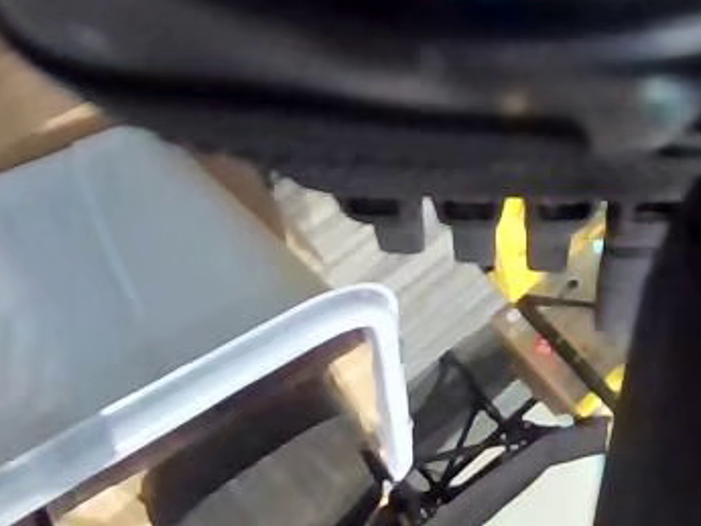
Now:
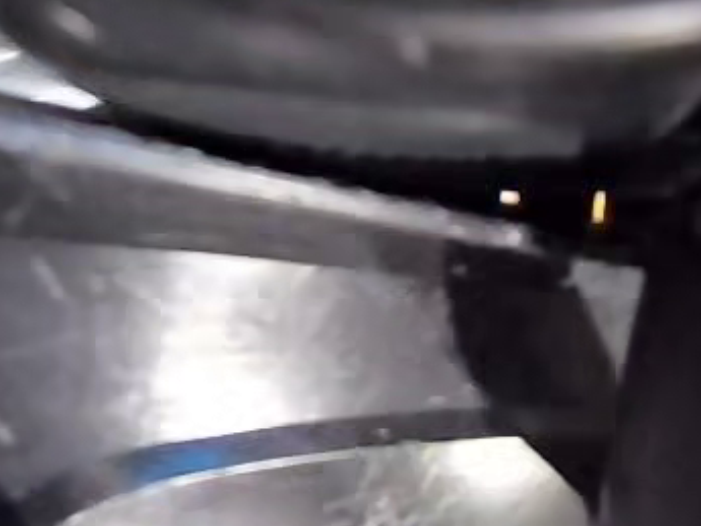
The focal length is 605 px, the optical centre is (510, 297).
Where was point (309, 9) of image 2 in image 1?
moved
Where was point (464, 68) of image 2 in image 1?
moved
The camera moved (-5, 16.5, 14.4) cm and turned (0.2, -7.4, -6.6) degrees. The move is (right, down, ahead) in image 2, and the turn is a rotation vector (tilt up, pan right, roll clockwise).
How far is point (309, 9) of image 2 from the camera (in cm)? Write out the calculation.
Same point in image 1: it moved, so can't triangulate
Depth ≈ 4.9 cm
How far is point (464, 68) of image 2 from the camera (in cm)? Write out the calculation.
Same point in image 1: it moved, so can't triangulate
Depth ≈ 5.3 cm
